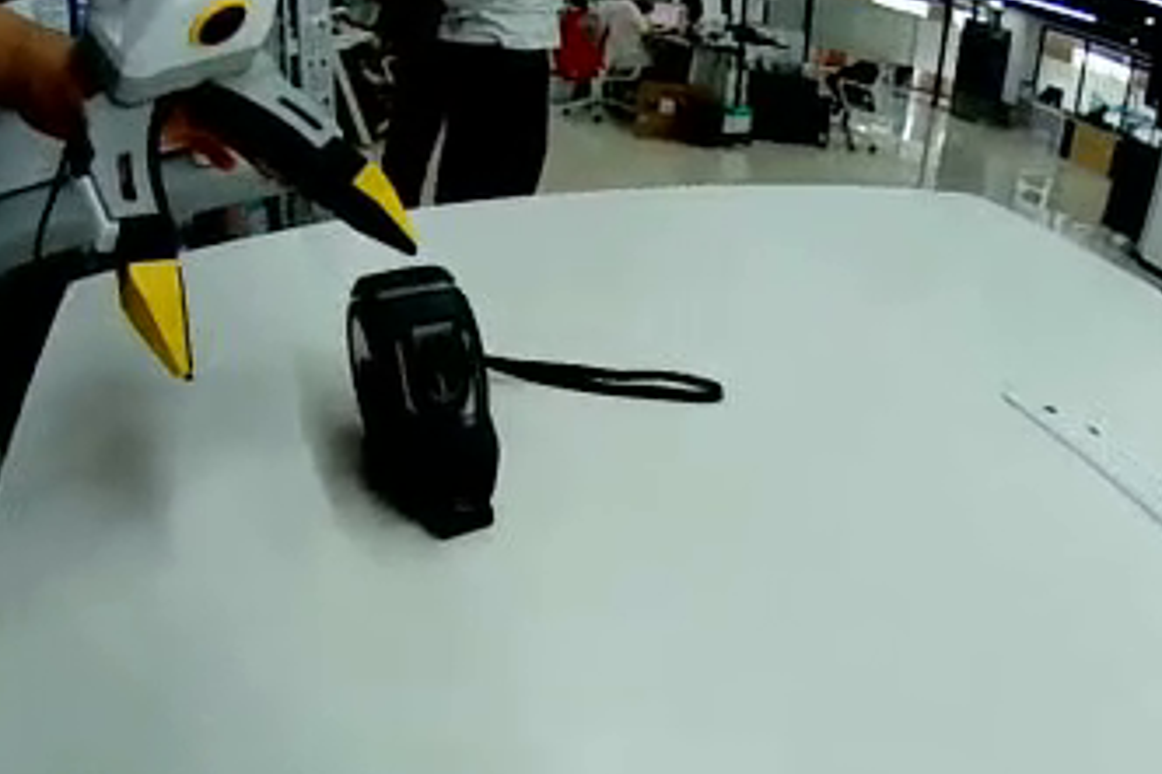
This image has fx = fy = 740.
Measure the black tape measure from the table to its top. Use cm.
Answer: 8.3 centimetres.
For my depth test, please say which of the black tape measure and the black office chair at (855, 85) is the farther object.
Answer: The black office chair.
